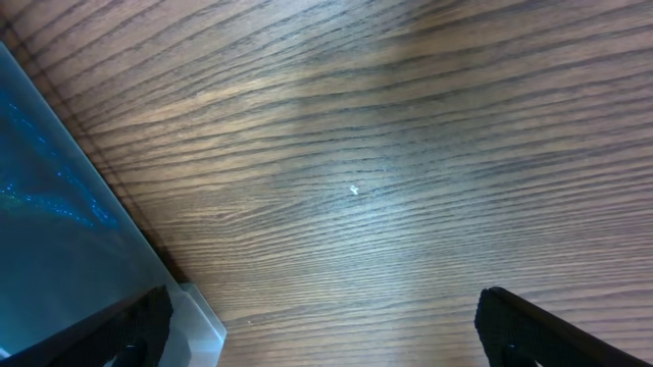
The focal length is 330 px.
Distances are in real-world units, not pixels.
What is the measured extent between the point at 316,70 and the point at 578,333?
0.428ft

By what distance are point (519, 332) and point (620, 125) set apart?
0.398ft

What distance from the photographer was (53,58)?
0.565 feet

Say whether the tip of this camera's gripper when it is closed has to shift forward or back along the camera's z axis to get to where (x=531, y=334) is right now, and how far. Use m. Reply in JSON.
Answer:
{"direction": "back", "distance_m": 0.023}

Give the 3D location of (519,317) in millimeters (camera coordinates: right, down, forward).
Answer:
(45, 31, 75)

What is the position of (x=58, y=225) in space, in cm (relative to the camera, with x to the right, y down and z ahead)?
(-13.8, 2.3, 17.1)

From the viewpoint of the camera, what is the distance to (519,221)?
17.5cm

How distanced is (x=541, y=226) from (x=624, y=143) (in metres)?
0.05

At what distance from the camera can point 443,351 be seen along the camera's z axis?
0.24 meters

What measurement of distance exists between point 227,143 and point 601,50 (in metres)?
0.17

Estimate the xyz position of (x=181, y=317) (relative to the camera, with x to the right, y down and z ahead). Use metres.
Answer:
(-0.103, 0.098, 0.238)

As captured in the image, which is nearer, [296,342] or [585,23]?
[585,23]

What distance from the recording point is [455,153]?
161mm

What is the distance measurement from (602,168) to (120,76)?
0.24 meters

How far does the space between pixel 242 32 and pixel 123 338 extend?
0.13 m

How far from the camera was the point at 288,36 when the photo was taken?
0.479 ft

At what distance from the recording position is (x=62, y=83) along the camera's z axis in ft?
0.59

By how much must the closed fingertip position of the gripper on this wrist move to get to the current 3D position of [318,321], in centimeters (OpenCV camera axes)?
(-0.3, 7.2, 15.7)

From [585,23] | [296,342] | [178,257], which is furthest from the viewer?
[296,342]

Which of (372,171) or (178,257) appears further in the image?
(178,257)

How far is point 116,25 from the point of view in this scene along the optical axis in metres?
0.16

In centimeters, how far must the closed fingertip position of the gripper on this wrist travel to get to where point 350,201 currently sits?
9.7

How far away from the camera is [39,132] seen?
17.5cm

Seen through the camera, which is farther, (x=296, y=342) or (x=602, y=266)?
(x=296, y=342)

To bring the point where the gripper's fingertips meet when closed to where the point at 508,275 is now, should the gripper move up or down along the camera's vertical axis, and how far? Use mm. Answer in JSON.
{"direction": "down", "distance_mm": 21}

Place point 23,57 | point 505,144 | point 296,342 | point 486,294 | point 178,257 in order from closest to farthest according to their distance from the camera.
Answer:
point 486,294 < point 505,144 < point 23,57 < point 178,257 < point 296,342

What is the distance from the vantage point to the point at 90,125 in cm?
19.1
